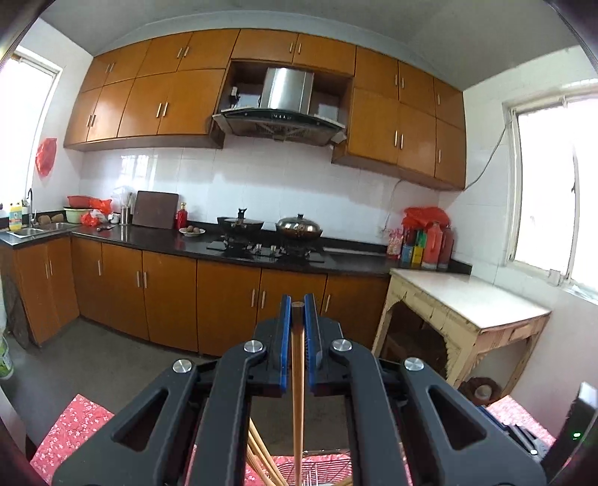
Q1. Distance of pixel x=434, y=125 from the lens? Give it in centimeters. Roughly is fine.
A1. about 142cm

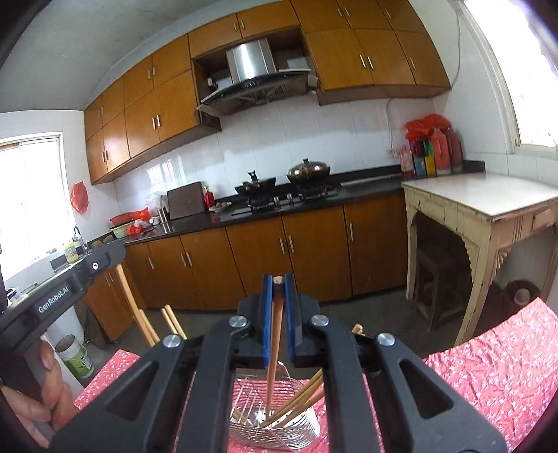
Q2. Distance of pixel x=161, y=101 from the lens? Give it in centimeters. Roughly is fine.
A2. about 134cm

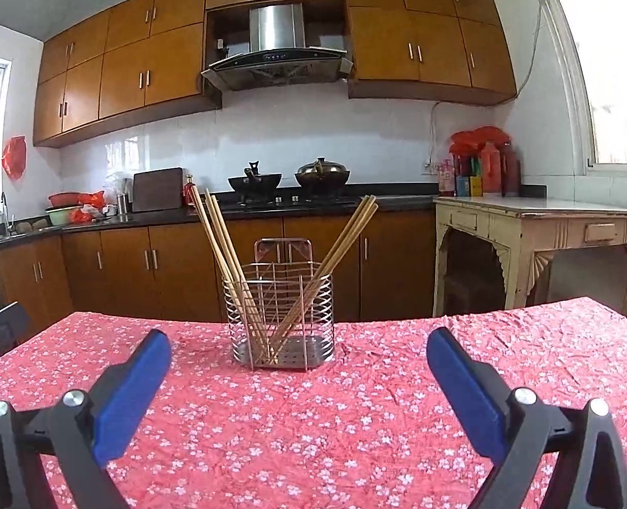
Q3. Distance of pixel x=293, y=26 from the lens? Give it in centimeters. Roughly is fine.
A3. about 152cm

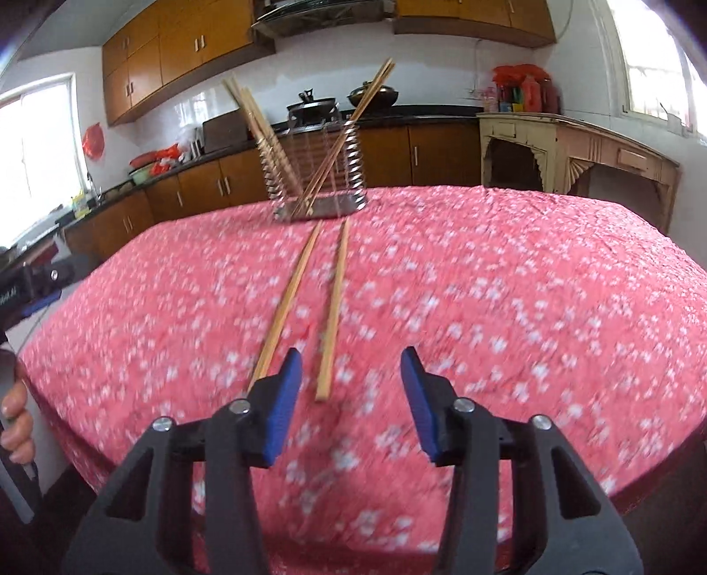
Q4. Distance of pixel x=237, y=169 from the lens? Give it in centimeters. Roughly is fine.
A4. about 141cm

